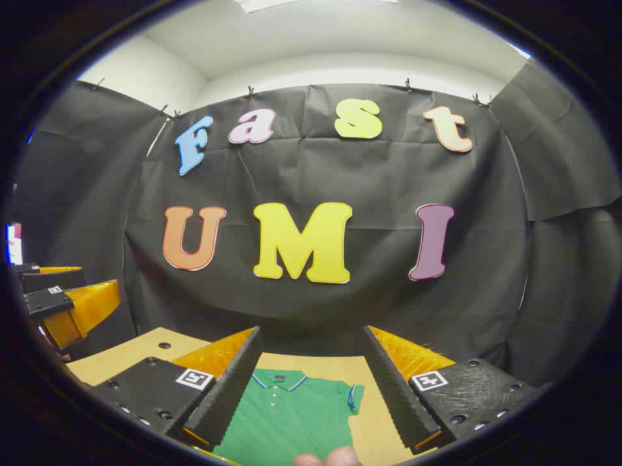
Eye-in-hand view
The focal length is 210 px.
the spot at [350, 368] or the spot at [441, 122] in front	the spot at [350, 368]
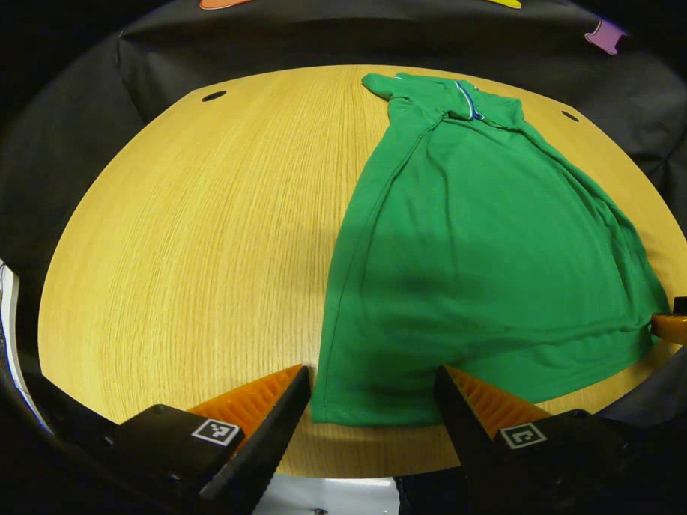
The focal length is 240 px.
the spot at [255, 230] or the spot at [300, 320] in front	the spot at [300, 320]
